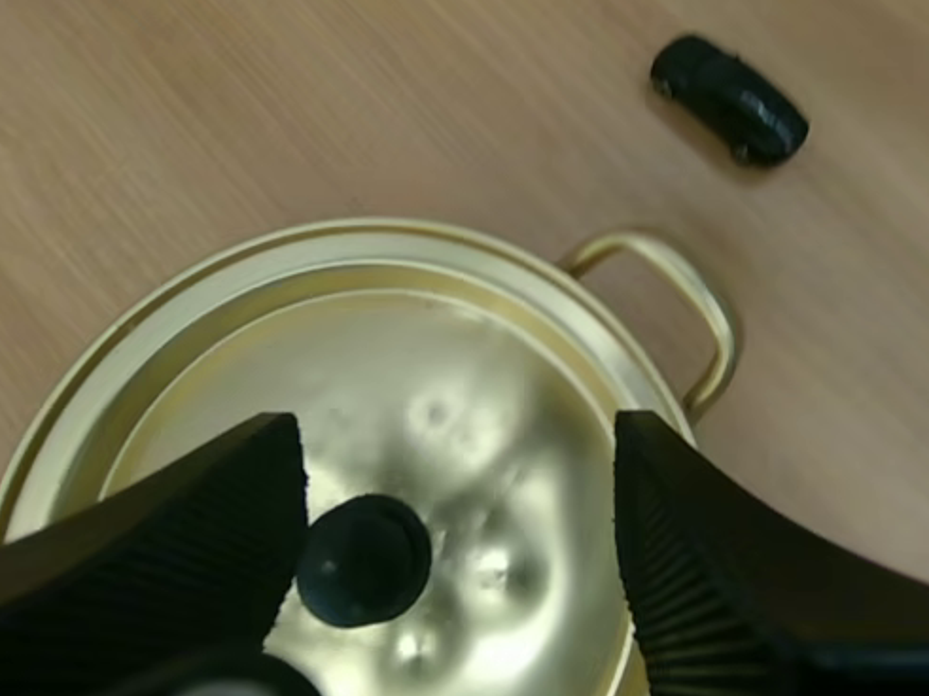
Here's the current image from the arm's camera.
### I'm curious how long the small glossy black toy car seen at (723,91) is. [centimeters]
6.6 centimeters

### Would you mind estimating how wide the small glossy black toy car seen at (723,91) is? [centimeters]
2.7 centimeters

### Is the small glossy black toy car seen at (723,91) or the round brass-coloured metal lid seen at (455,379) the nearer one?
the round brass-coloured metal lid

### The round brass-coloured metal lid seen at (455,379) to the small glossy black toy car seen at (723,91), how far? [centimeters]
16.3 centimeters

